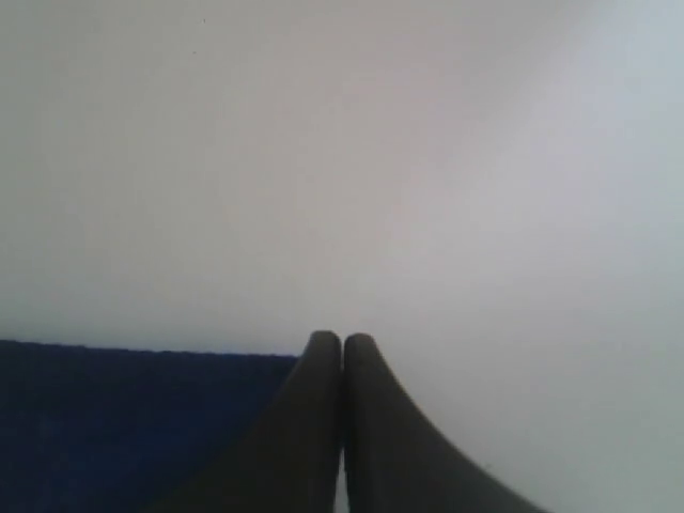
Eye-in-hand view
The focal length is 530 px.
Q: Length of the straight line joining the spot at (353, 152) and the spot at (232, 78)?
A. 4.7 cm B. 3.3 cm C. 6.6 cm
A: A.
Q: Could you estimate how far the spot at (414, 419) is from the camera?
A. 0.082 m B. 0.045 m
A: A.
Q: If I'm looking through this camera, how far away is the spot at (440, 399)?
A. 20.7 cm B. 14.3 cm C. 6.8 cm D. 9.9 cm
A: B.
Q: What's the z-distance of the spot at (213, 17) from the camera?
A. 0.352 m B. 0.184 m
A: B.
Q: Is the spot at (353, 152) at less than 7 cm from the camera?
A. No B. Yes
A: A.
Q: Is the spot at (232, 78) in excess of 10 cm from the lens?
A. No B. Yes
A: B.
